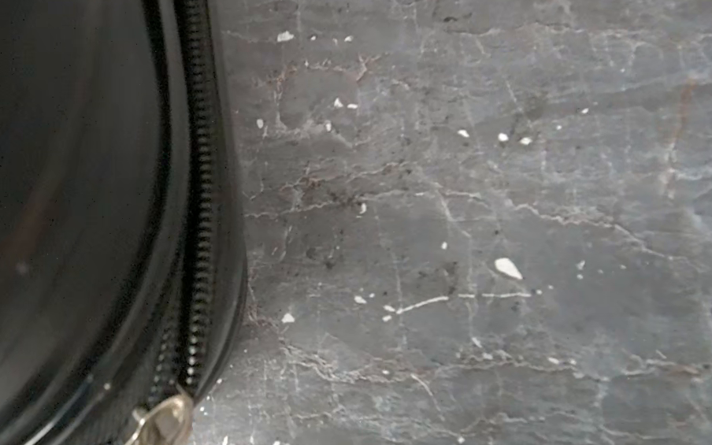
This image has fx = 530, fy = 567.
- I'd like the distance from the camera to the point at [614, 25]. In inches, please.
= 9.6
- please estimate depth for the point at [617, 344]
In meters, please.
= 0.207
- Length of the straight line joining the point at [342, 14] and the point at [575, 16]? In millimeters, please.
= 86
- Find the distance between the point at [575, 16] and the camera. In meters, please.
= 0.245
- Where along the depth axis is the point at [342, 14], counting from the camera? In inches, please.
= 9.4
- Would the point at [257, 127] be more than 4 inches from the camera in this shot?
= Yes.
